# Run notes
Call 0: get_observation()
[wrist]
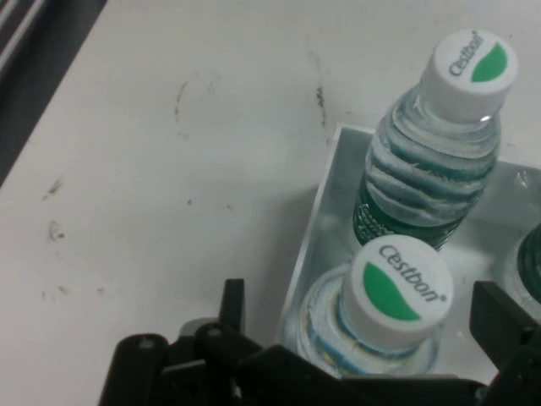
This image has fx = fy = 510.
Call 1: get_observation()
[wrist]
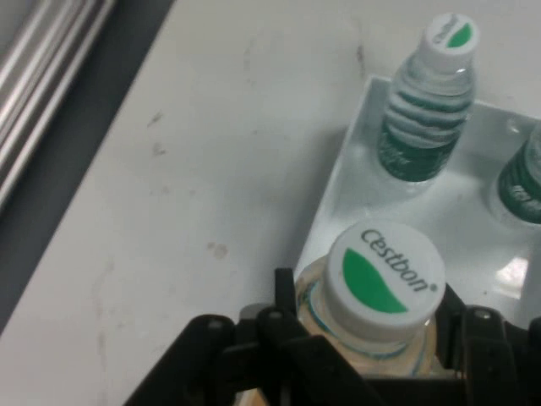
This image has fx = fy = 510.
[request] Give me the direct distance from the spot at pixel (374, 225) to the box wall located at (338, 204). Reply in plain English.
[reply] About 0.317 m.
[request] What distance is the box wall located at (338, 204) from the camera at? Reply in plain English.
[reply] The depth is 0.473 m.
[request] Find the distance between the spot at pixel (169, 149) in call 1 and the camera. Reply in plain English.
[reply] 0.518 m, roughly.
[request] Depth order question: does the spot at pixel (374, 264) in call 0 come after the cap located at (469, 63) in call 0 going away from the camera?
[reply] No.
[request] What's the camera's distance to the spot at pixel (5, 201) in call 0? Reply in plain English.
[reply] Depth: 0.396 m.
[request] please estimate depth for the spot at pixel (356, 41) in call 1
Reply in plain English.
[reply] The spot at pixel (356, 41) in call 1 sits about 0.544 m away.
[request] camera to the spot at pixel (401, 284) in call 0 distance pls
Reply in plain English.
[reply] Looks like 0.156 m.
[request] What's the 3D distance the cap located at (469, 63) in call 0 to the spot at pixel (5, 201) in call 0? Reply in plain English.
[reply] Close to 0.348 m.
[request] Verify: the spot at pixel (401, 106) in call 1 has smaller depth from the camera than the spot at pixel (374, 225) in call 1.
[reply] No.
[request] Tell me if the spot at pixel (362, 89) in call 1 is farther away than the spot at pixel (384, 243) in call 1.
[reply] Yes.
